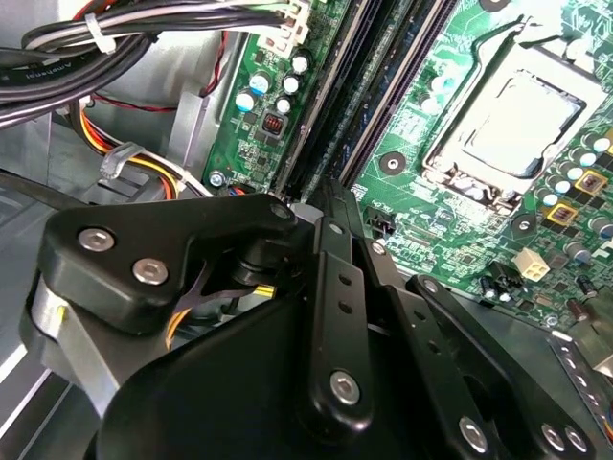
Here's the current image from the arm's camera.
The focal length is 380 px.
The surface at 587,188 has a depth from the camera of 17.1 cm.
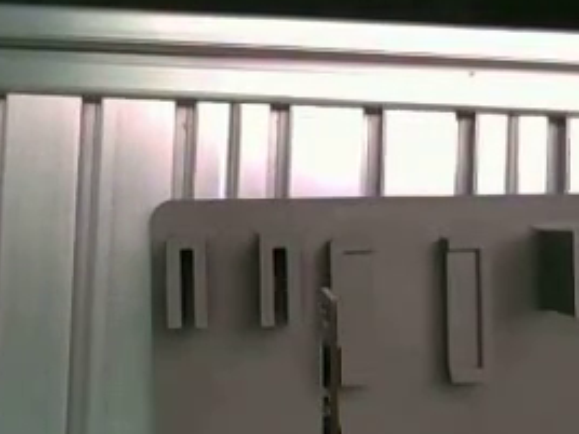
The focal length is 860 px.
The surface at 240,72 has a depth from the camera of 35.8 cm.
